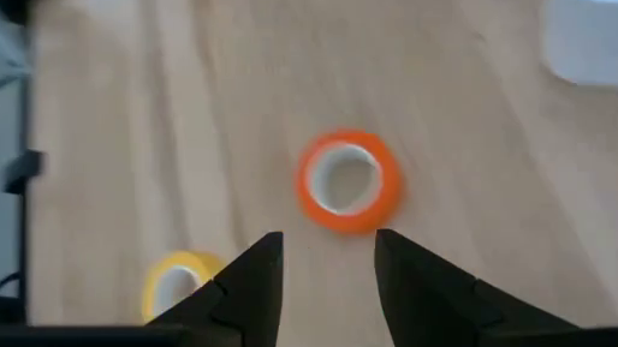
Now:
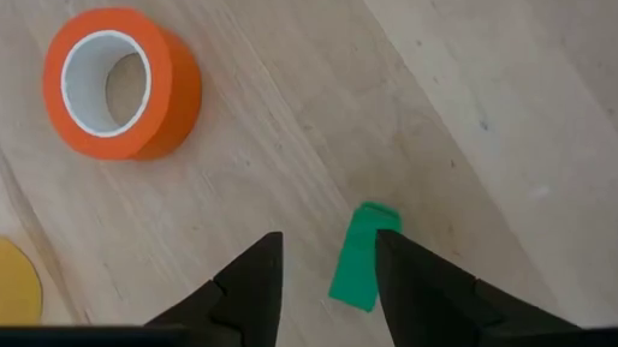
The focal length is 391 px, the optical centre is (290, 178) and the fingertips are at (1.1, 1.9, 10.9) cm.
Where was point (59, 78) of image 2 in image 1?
[309, 169]
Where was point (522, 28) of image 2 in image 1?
out of view
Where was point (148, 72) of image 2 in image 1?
[377, 176]
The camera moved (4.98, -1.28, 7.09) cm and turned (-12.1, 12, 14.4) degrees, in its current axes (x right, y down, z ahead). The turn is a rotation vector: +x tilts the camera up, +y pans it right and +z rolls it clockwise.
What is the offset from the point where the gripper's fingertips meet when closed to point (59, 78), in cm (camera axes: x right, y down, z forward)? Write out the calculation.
In image 1: (309, 169)
Lens distortion: small
With the camera's turn undone = (309, 169) rotated by (12.1, -12, -14.4) degrees = (213, 91)
Shift in x = 213 - 59 = 154 px
Pixels from centre = 213 - 290 = -77 px
Depth = (focal length × move right - pixels from centre × move ahead) / shift = (391 × 4.98 - (-77) × 7.09) / 154 = (1947.18 - (-545.93)) / 154 = 2493.11 / 154 = 16.2 cm
Right of the camera = (x - centre x) × depth / focal length = (59 - 290) × 16.2 / 391 = -9.6 cm
Down from the camera = (y - centre y) × depth / focal length = (78 - 178) × 16.2 / 391 = -4.1 cm
From the fingertips = (right, down, depth) - fingertips = (-9.6, -4.1, 16.2) - (1.1, 1.9, 10.9) = (-10.7, -6.0, 5.3) cm
Would the fingertips close on that exact spot? no
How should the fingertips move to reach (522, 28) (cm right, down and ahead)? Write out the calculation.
In image 1: out of view, so can't triangulate
Depth ≈ 13.8 cm
Right of the camera ≈ 8.3 cm
Down from the camera ≈ -5.4 cm
From the fingertips = (right, down, depth) - fingertips = (8.3, -5.4, 13.8) - (1.1, 1.9, 10.9) = (7.2, -7.3, 2.9) cm
Would the fingertips close on that exact spot? no
